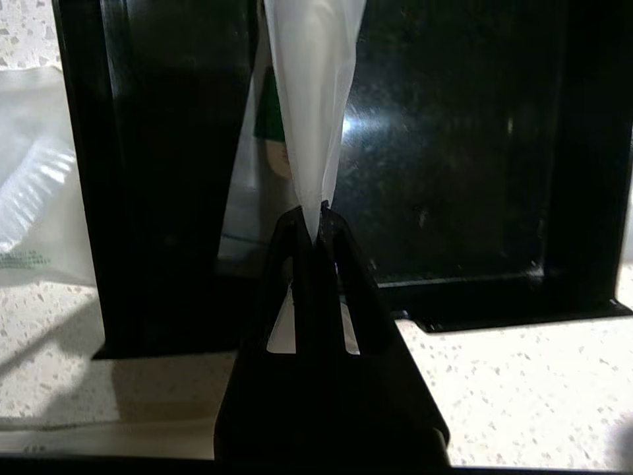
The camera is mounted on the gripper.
Point column 1, row 171 or point column 79, row 379, which one's closer? point column 1, row 171
The box floor at column 446, row 164 to point column 7, row 171, how far? ~18.8 centimetres
Give the depth of the box floor at column 446, row 164 relative to the camera. It's roughly 19.8 centimetres from the lens.
Depth reading at point column 7, row 171? About 16.6 centimetres from the camera.
From this vantage point, how far off is point column 475, row 129? Somewhere near 19.6 centimetres.
Could you estimate how far point column 555, row 43 is from the camera? Roughly 19.2 centimetres from the viewpoint.
From where this photo was taken, how far away is point column 321, row 222? I'd estimate 11.9 centimetres.
For this image, determine the depth of point column 413, row 206. Point column 413, row 206 sits about 20.1 centimetres away.
